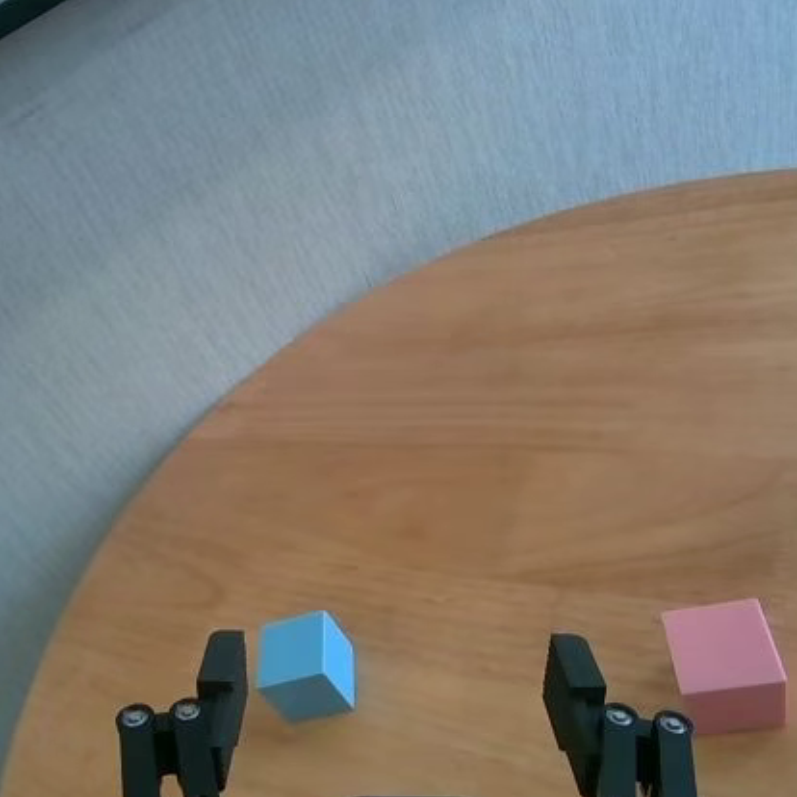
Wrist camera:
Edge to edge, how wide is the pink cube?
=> 3.1 centimetres
